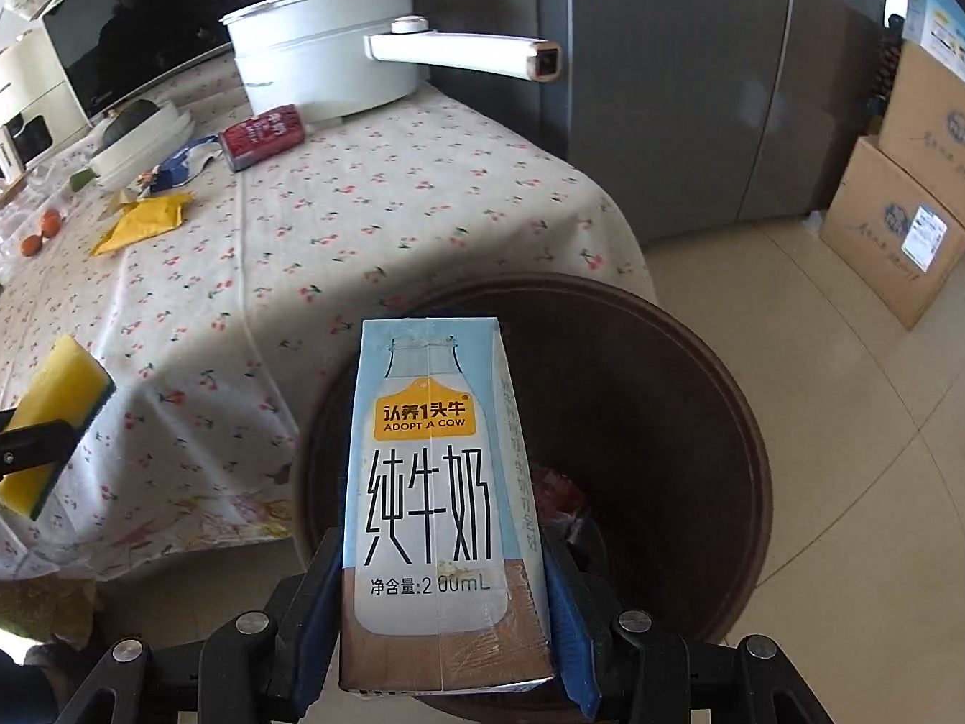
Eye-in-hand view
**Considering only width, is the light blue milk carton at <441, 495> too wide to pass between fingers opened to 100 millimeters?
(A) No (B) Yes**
A

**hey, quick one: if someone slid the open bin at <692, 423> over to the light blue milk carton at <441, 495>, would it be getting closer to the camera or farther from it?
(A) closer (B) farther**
A

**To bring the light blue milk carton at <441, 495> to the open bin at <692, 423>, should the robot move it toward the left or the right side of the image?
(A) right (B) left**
A

